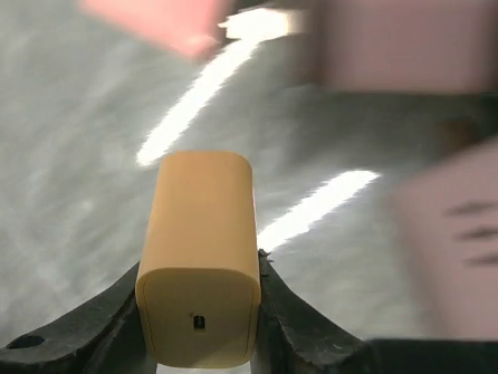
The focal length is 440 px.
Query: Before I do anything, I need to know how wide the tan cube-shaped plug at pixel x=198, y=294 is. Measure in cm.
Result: Best guess: 2.6 centimetres.
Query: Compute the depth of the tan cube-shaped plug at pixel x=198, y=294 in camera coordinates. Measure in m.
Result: 0.098 metres or so.
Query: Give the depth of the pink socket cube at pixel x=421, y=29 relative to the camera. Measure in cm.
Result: I'd estimate 9.4 centimetres.
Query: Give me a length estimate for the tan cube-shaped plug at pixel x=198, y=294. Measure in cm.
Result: It's 5.8 centimetres long.
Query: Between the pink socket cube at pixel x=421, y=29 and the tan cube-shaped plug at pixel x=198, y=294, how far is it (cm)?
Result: Roughly 7.6 centimetres in a straight line.
